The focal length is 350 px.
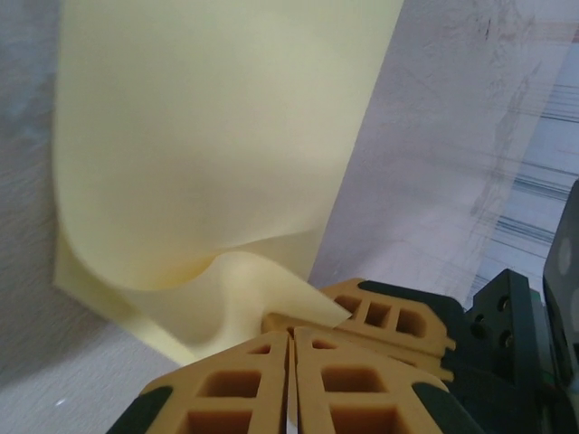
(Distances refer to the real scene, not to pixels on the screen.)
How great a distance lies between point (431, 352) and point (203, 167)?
9.0cm

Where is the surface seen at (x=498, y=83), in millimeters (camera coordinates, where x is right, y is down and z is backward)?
(166, -102, -272)

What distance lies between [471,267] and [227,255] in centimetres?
49.7

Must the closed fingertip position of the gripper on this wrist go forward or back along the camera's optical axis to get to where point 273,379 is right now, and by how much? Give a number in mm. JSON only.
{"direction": "back", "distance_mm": 28}

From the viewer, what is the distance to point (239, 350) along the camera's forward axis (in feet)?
0.257

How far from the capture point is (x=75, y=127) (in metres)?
0.067

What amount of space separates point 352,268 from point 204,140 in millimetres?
122

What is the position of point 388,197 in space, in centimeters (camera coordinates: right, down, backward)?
(5.6, -0.9, -19.1)

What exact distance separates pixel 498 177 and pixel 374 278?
29.2cm

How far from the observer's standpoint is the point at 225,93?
0.089 meters

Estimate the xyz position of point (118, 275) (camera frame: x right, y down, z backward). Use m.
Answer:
(-0.040, 0.015, -0.084)

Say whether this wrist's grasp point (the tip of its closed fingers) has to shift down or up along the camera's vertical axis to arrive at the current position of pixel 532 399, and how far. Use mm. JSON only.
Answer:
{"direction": "down", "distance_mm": 19}

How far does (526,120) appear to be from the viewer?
0.426 meters

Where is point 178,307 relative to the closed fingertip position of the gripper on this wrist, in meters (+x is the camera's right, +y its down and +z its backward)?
(-0.031, -0.008, -0.004)

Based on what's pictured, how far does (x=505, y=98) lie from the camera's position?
1.003ft

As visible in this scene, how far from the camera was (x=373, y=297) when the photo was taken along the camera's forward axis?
0.130m

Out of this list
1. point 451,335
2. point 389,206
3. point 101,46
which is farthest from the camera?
point 389,206

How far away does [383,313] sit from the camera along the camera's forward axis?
12.8 centimetres

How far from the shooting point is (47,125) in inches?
2.48

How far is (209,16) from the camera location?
0.079 metres

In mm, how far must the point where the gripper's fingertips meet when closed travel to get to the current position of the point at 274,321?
22

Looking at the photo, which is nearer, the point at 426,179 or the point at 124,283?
the point at 124,283

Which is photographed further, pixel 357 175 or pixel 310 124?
pixel 357 175

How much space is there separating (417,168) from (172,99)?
16.5 cm

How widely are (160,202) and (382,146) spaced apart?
11.2 centimetres

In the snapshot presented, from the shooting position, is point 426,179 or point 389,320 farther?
point 426,179

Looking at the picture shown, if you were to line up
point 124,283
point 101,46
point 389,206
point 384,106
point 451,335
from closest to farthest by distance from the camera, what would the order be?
point 101,46, point 124,283, point 451,335, point 384,106, point 389,206
